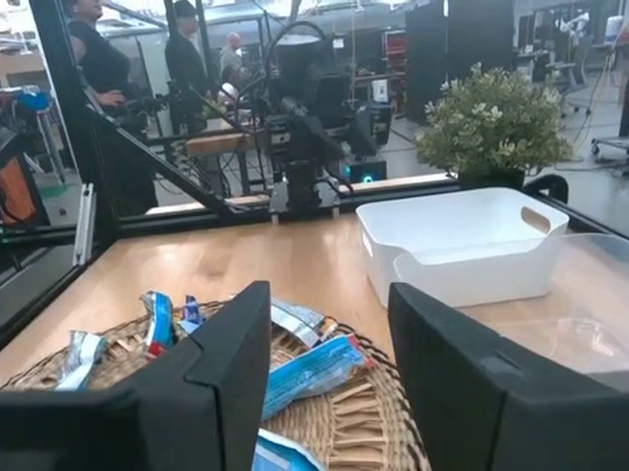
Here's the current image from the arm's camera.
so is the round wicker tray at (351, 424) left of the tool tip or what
No

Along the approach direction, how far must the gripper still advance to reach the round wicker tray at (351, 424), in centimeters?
13.9 centimeters

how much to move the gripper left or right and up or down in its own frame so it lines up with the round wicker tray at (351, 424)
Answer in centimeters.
2.9 centimeters right, 17.9 centimeters down

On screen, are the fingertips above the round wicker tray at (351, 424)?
Yes

